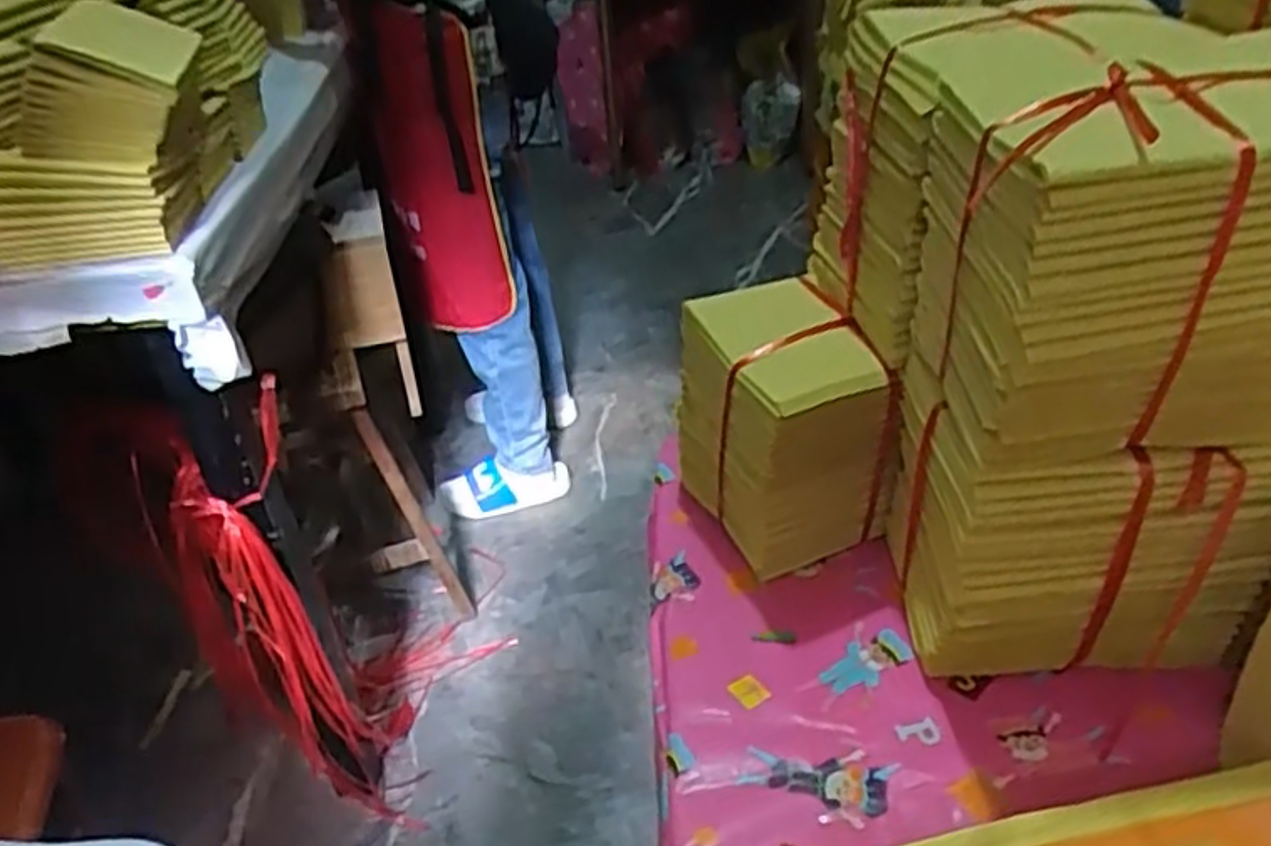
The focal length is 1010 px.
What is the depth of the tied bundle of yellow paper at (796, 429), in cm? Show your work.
Opposite edges: (777, 280), (776, 577)
Physical size ~ 19.0 cm
Size in the image = sqrt((777 - 776)**2 + (577 - 280)**2) = 297 px
Distance from the camera = focal length * physical size / size in the image = 1010 * 19.0 / 297 = 64.6 cm
